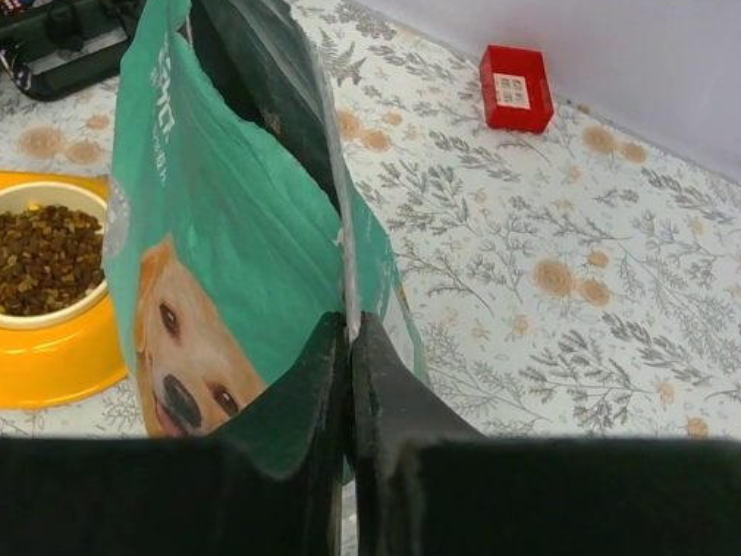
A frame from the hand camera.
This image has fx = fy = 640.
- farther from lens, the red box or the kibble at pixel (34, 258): The red box.
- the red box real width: 2.9 inches.
